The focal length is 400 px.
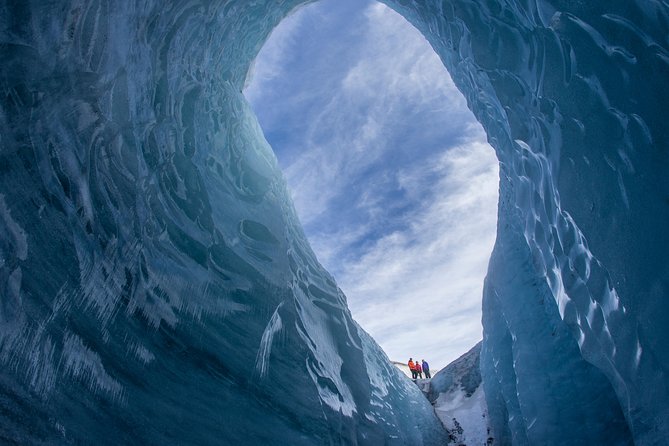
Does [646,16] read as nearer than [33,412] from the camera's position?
Yes

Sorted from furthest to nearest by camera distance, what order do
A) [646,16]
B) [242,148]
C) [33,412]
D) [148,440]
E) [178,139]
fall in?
[242,148]
[178,139]
[148,440]
[33,412]
[646,16]

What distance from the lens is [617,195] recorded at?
11.0 ft

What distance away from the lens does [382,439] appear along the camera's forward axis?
7945mm

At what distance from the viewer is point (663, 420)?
324 centimetres

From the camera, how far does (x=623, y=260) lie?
3287 millimetres

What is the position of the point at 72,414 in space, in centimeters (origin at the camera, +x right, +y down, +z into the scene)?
(-247, 180, 373)

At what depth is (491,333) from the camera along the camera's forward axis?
9555 mm

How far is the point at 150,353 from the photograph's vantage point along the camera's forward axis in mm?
4973

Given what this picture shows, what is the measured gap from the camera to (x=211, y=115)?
7801 mm

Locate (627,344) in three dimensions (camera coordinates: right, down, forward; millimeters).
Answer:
(2542, 1054, 3441)

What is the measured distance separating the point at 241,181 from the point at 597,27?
6.58 meters

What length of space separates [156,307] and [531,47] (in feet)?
18.0

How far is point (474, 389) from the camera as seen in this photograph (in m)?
12.3

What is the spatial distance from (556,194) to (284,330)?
5.00 m

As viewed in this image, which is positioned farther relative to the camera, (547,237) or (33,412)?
(547,237)

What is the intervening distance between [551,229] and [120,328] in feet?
17.6

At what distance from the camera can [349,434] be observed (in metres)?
7.25

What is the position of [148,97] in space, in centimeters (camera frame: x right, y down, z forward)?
(-255, -172, 544)

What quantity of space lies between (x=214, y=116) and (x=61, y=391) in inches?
222

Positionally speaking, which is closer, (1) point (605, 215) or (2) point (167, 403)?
(1) point (605, 215)

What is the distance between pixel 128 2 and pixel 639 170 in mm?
5296

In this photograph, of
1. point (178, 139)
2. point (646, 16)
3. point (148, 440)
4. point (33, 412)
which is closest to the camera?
point (646, 16)
